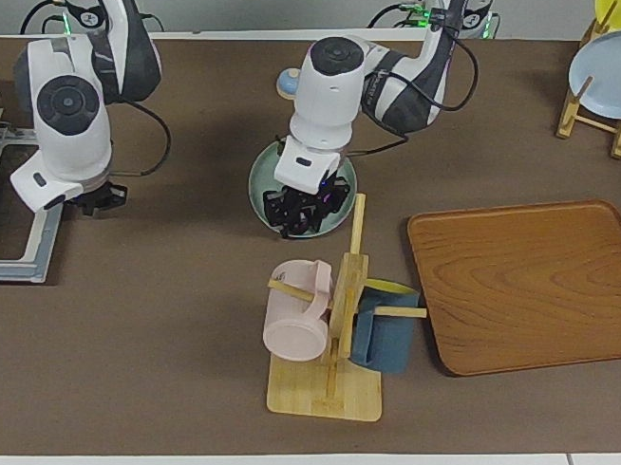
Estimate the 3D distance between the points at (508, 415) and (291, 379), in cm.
30.7
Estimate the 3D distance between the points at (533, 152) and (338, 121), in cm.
51.3
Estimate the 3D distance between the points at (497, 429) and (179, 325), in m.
0.47
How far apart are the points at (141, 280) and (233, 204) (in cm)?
19.8
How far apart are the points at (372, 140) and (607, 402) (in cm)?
54.6
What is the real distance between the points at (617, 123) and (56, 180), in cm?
100.8
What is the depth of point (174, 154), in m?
1.08
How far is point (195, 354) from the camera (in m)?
0.86
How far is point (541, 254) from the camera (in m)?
0.96
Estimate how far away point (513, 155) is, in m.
1.08
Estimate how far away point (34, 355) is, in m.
0.86
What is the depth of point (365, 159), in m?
1.07
